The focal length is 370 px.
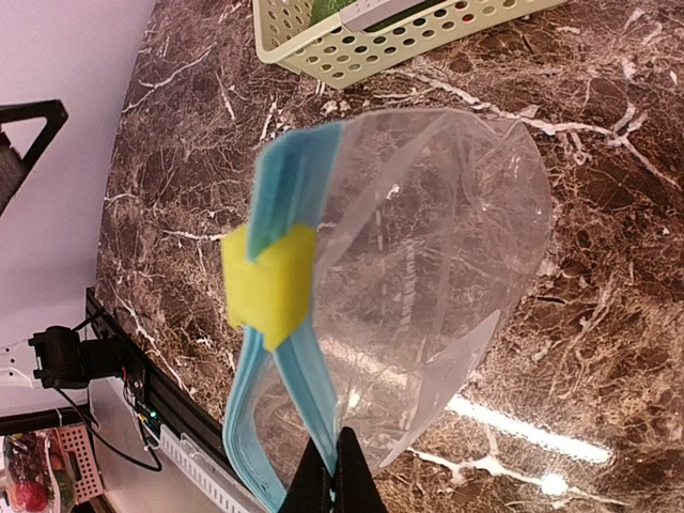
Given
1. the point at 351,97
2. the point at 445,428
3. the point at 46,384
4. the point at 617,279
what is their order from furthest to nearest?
the point at 46,384 > the point at 351,97 > the point at 445,428 > the point at 617,279

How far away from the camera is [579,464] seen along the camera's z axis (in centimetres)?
16.5

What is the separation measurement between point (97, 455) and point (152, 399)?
448 millimetres

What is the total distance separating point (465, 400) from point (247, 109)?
0.32 m

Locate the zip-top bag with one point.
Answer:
(428,235)

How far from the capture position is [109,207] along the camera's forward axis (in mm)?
556

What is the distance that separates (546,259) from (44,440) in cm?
93.5

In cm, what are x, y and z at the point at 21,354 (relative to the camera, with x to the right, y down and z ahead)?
(-42.1, 13.2, 36.2)

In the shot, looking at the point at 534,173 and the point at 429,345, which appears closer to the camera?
the point at 534,173

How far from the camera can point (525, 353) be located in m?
0.19

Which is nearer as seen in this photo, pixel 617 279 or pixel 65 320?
pixel 617 279

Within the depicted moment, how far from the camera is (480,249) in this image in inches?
8.02

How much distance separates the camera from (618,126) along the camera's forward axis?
15.9 cm

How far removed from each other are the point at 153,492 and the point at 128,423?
0.414ft

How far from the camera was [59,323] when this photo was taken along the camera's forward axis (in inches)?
22.44

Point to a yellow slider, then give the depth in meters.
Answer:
(269, 283), 0.059 meters

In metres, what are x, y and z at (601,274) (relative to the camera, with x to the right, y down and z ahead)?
(0.152, 0.009, 0.168)

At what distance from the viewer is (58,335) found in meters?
0.41

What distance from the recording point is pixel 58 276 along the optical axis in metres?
0.56
